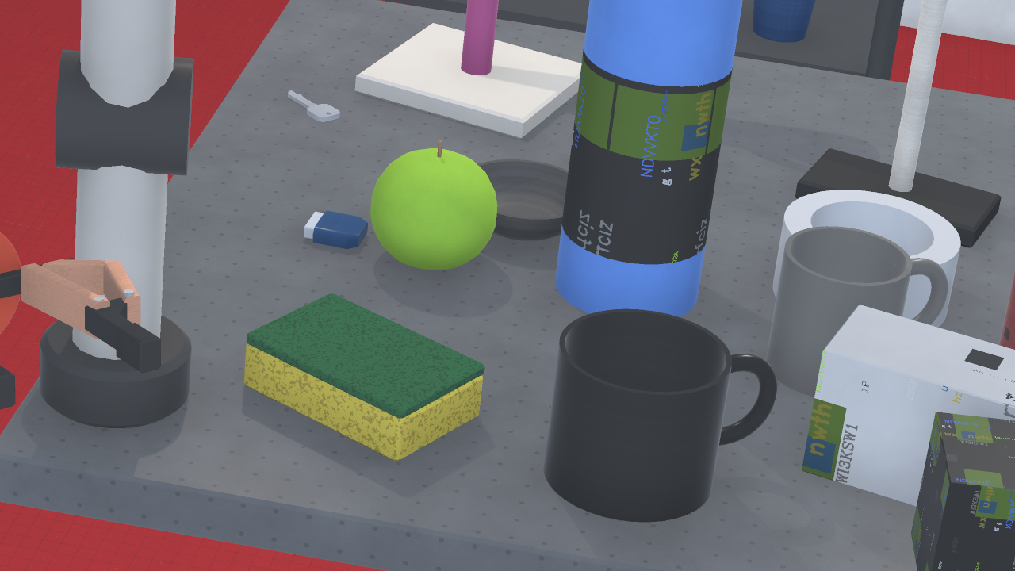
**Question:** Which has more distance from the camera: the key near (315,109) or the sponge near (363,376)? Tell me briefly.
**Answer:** The key is farther.

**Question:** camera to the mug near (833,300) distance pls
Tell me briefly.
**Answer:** Estimated at 152 centimeters.

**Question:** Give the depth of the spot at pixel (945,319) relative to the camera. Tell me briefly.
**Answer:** That's 165 centimeters.

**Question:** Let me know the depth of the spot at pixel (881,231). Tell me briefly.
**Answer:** Looks like 169 centimeters.

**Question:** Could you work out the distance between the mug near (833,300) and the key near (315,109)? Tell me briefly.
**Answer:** My estimate is 46 centimeters.

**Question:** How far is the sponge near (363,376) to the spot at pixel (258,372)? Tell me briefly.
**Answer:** That's roughly 7 centimeters.

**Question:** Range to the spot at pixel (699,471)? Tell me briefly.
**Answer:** I'd estimate 142 centimeters.

